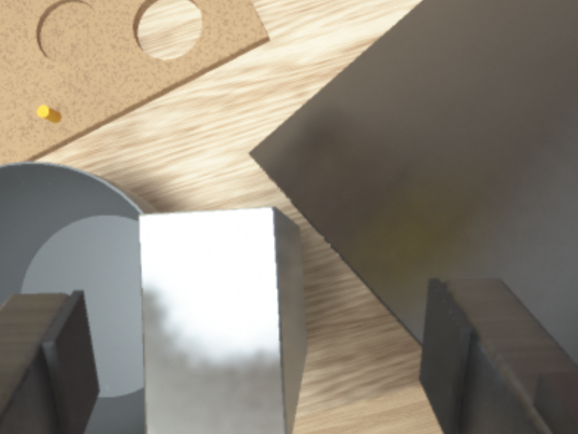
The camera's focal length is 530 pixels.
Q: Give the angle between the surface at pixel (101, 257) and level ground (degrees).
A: Approximately 0 deg.
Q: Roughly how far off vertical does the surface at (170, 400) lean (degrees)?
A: Approximately 90 deg.
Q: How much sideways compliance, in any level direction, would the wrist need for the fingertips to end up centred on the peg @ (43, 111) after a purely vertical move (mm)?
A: Approximately 168 millimeters.
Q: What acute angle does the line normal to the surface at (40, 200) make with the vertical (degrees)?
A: Approximately 75 deg.
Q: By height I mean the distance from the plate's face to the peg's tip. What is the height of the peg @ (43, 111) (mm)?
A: Approximately 14 millimeters.
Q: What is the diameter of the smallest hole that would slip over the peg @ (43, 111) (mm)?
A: Approximately 7 millimeters.
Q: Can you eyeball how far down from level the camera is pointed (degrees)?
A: Approximately 85 deg.
